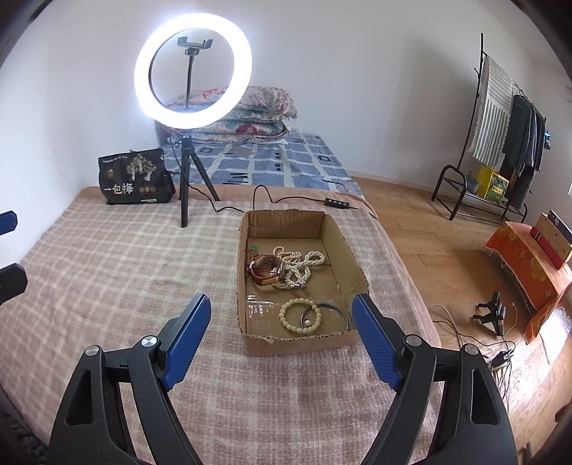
### Determine whether the brown-strapped watch near 266,272 or the black snack bag near 134,177 is closer to the camera.
brown-strapped watch

### Work out how far the wooden floor near 447,250 is from the brown-strapped watch near 266,272. Answer in mm. No need to be exact.
1223

### Estimate depth: the open cardboard box near 300,345. Answer in mm. No need to be exact.
233

